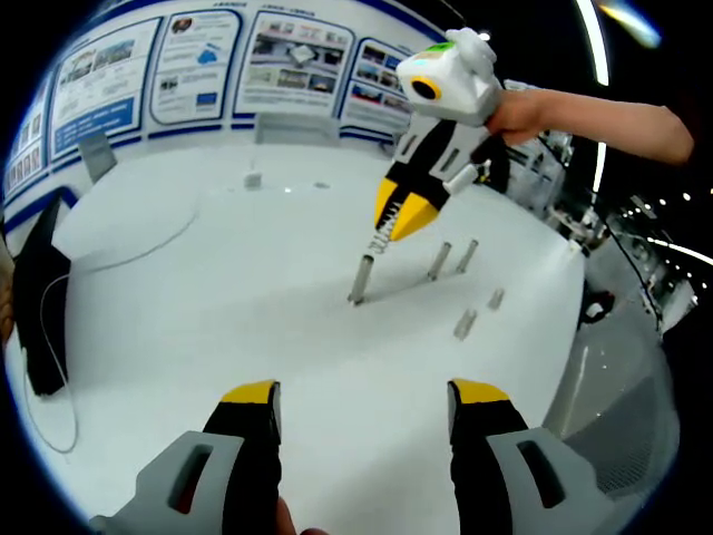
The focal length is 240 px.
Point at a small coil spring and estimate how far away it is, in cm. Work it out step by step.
Location: (380, 242)
Edges: (374, 252), (399, 203)
Size in pixels = √((399 - 374)² + (252 - 203)²) = 55 px
Actual size ≈ 5.0 cm
Depth = focal length × actual size / size in pixels = 240 × 5.0 / 55 = 21.8 cm
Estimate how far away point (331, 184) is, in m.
0.546
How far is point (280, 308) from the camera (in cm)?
22.0
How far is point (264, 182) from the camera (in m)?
0.470
